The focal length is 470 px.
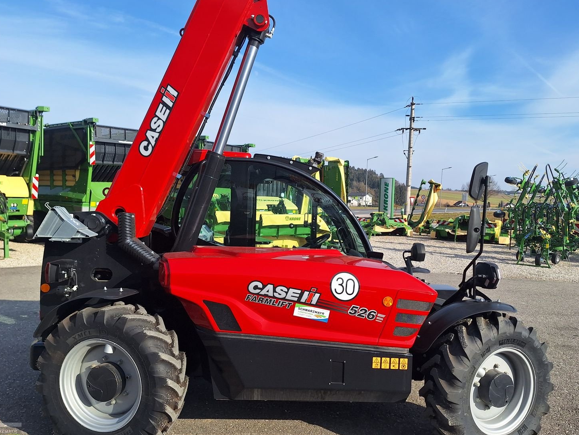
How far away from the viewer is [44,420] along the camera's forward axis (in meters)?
3.46

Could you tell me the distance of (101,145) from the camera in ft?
39.4

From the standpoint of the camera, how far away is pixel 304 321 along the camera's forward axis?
10.3 ft

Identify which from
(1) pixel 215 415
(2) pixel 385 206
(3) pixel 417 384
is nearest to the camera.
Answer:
(1) pixel 215 415

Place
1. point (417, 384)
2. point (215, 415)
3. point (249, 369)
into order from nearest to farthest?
point (249, 369)
point (215, 415)
point (417, 384)

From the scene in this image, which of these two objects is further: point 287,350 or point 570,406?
point 570,406

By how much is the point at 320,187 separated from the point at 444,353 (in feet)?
4.88

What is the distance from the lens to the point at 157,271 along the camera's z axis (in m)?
3.37

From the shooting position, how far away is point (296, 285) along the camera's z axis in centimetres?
307

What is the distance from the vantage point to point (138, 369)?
3069 mm

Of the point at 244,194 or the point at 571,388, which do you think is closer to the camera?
the point at 244,194

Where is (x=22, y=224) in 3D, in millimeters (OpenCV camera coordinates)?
(-5856, 162, 10242)

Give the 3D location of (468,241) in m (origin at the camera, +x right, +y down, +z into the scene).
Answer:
(1.22, 0.16, 3.23)

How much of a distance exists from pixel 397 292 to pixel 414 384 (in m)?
1.81

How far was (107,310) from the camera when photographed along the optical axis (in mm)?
3116

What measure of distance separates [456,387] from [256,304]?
1449 millimetres

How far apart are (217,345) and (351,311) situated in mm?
911

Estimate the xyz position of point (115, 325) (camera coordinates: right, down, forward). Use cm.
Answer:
(-114, 71, 307)

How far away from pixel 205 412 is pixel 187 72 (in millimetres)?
2646

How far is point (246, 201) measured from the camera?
3.68 meters

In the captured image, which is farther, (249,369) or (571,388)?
(571,388)

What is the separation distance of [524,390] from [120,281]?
3042 mm

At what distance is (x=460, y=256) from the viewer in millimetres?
15353
